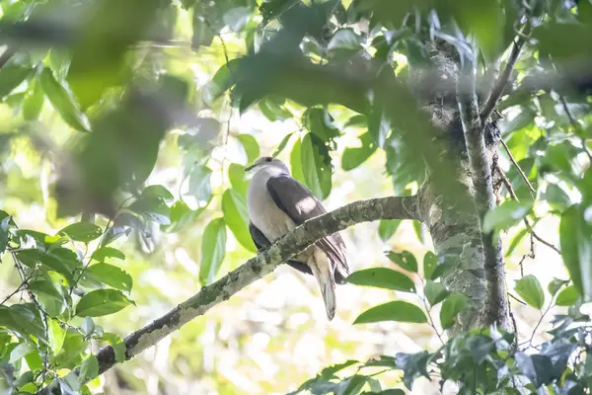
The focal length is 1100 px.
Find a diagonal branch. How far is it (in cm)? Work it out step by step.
Pixel: (482, 199)
Opposite edges: (465, 61), (502, 326)
Apparent size = sqrt((502 - 465)^2 + (326 - 61)^2) = 268 px
Actual size ≈ 65.1 cm
Depth = focal length * actual size / apparent size = 1100 * 65.1 / 268 = 267.2 cm
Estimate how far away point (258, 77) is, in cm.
138.1
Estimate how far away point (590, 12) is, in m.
1.772
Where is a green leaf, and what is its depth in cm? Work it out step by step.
Pixel: (393, 313)
Opposite edges: (355, 319), (422, 312)
Apparent size = sqrt((422 - 355)^2 + (319 - 312)^2) = 67 px
Actual size ≈ 15.4 cm
Depth = focal length * actual size / apparent size = 1100 * 15.4 / 67 = 252.8 cm
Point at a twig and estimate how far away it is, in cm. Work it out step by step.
Pixel: (503, 78)
Opposite edges: (482, 125), (528, 25)
Apparent size = sqrt((528 - 482)^2 + (125 - 25)^2) = 110 px
Actual size ≈ 24.6 cm
Depth = focal length * actual size / apparent size = 1100 * 24.6 / 110 = 246.0 cm
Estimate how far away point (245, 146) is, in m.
3.704
